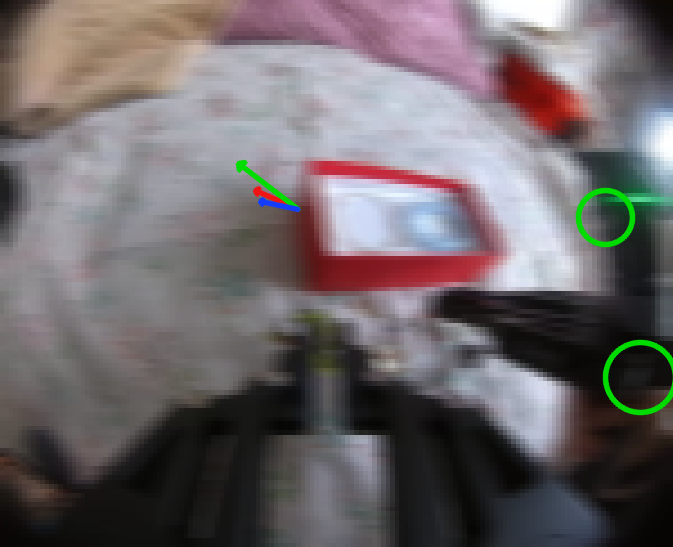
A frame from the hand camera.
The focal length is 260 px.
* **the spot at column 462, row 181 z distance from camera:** 32 cm.
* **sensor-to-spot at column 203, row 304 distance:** 18 cm.
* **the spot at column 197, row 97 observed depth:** 27 cm.
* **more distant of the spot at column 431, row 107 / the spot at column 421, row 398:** The spot at column 431, row 107.
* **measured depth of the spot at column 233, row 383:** 16 cm.
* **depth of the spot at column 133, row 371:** 14 cm.
